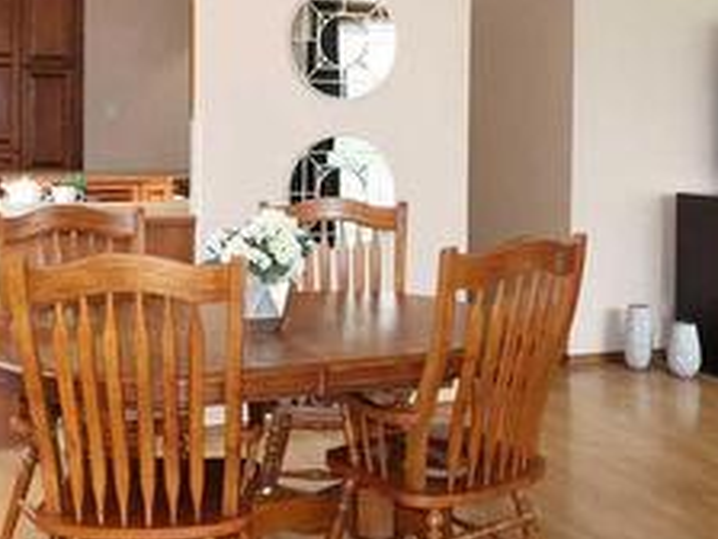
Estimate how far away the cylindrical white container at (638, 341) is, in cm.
586.7
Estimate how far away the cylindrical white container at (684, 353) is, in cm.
571.1
